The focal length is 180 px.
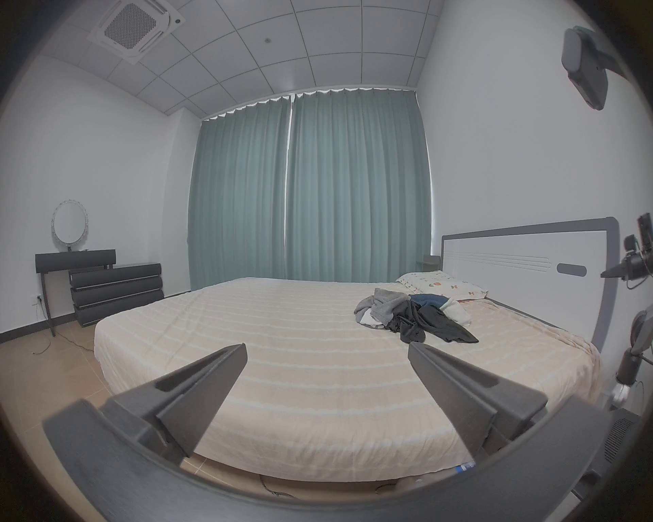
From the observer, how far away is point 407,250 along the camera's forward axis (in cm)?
188.0

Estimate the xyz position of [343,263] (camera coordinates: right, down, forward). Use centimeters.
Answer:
(19.9, 2.6, 197.7)

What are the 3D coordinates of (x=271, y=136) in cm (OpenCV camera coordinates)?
(-71.2, -164.5, 197.2)

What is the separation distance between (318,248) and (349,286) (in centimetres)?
71.0

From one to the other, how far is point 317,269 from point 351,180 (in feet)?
3.58

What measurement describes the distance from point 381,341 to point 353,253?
143.9cm

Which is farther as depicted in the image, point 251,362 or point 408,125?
point 408,125

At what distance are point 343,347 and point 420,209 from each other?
6.066 feet

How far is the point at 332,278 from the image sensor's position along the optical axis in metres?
2.00

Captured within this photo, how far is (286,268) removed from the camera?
2.06 metres

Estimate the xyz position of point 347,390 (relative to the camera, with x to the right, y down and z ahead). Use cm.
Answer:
(4.9, 29.7, 34.6)

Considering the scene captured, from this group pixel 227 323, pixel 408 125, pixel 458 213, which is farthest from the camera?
pixel 408 125

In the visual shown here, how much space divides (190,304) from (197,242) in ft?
6.15

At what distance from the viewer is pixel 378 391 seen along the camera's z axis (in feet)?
1.11

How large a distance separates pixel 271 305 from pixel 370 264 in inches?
50.94

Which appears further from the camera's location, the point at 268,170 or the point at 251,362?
the point at 268,170

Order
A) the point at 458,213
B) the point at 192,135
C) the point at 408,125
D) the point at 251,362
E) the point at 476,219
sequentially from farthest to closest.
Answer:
the point at 192,135 → the point at 408,125 → the point at 458,213 → the point at 476,219 → the point at 251,362

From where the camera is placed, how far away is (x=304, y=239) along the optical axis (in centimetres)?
201.8

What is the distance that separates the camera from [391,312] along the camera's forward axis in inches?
26.82

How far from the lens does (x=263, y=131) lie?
1.98 metres

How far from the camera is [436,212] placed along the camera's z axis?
166.6 cm

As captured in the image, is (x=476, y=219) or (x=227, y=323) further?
(x=476, y=219)

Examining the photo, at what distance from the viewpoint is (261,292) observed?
1.21m
